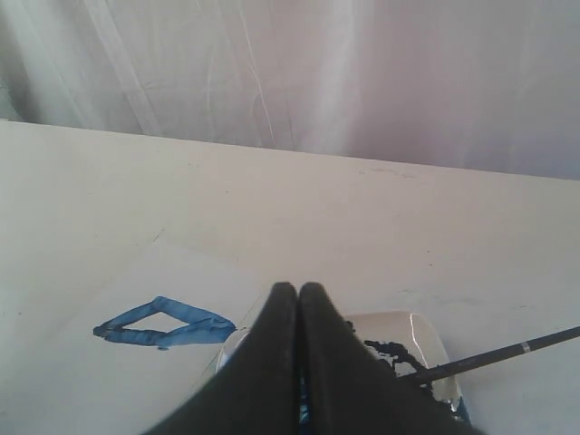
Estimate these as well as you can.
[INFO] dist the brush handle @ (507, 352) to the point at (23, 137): 1.097 m
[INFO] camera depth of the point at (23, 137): 1.070 m
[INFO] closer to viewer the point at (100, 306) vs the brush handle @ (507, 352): the brush handle @ (507, 352)
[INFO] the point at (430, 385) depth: 0.434 m
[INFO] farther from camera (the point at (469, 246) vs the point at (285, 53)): the point at (285, 53)
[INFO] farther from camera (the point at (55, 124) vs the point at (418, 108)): the point at (55, 124)
